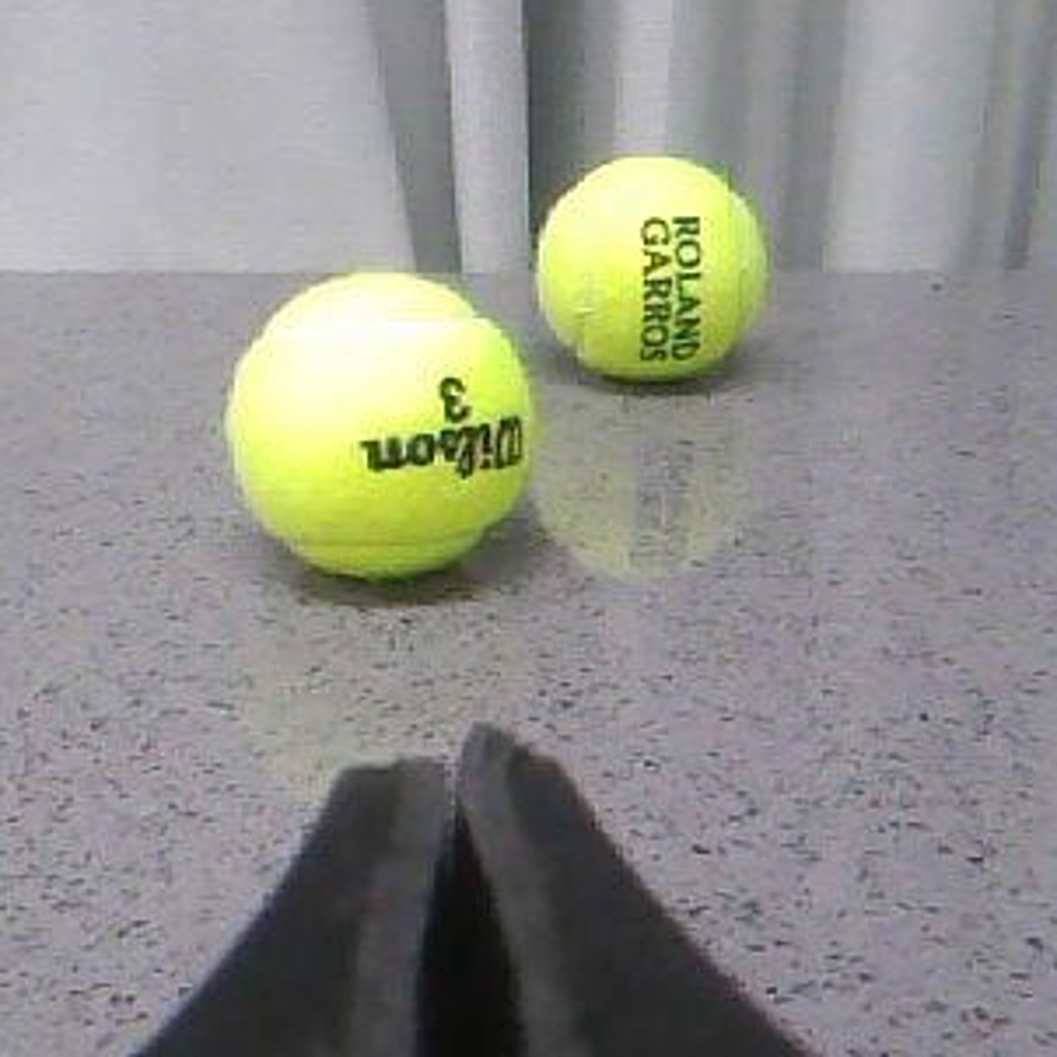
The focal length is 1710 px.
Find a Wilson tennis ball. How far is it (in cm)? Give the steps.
Pixel: (379, 404)
Opposite edges: (271, 533), (484, 320)
Size in the image = √((484 - 271)² + (533 - 320)²) = 301 px
True size ≈ 6.5 cm
Distance = focal length · true size / size in the image = 1710 · 6.5 / 301 = 36.9 cm
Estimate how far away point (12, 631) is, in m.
0.370
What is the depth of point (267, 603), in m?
0.379
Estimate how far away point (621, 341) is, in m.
0.499
